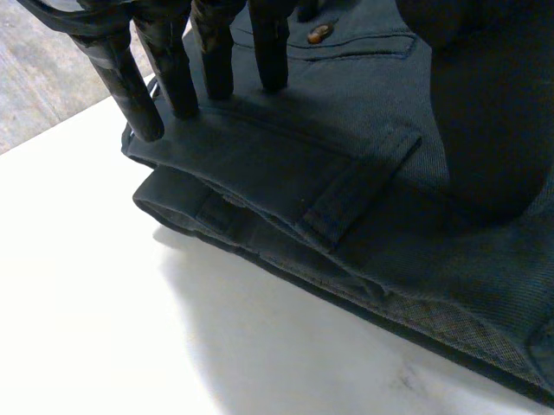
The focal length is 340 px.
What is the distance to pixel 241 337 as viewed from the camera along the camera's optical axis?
0.209 meters

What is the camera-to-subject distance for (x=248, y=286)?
23.4 centimetres

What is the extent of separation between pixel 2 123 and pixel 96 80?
16.1 centimetres

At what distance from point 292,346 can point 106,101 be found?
1.793 ft

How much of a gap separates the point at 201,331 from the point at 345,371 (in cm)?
9.4

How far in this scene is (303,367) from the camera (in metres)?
0.188

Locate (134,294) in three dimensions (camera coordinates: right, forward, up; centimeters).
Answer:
(-10.6, 25.1, -6.2)

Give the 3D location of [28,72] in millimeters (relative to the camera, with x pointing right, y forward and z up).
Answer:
(-396, 536, 221)

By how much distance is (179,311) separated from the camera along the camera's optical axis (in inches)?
9.15

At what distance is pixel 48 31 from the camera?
0.538 meters

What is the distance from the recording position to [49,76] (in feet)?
1.820

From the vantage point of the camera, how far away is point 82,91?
59.1cm

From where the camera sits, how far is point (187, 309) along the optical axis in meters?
0.232

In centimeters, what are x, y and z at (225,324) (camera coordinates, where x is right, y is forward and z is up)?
(-3.4, 21.8, -7.4)

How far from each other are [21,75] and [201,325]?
1.813 feet

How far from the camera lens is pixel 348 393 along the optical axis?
0.171 m
